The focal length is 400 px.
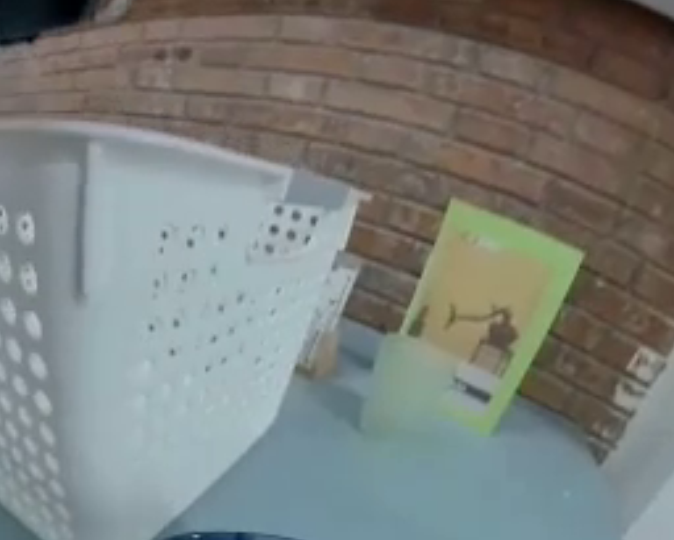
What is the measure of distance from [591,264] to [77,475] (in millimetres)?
741

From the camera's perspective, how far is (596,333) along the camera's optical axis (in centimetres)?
64.2

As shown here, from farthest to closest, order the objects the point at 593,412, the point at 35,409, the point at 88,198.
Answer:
the point at 593,412, the point at 35,409, the point at 88,198

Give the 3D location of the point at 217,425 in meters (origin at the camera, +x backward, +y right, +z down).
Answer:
(-0.214, -0.069, 0.089)

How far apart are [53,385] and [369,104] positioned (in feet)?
2.387

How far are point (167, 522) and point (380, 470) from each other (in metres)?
0.211

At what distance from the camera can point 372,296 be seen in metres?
0.762

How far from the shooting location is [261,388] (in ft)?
0.881

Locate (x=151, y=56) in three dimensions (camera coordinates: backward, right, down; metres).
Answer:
(-0.872, -0.397, -0.520)

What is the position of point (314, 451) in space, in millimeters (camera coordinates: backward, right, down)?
(-334, -16, 161)

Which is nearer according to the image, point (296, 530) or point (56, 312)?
point (56, 312)

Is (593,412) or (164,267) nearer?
(164,267)

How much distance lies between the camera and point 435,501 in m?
0.321

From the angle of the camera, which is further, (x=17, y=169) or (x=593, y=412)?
(x=593, y=412)

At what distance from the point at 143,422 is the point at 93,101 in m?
1.094

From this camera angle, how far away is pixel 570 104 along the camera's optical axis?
635 mm

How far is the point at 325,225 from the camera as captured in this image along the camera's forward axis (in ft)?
0.805

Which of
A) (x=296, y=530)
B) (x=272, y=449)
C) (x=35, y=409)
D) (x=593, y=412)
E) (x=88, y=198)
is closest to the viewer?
(x=88, y=198)

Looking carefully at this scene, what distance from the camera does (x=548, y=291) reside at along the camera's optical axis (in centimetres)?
45.3

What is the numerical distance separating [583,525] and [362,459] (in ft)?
0.897

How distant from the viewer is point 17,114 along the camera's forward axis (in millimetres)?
1056

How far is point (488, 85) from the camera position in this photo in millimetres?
673

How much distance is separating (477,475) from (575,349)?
0.378 metres
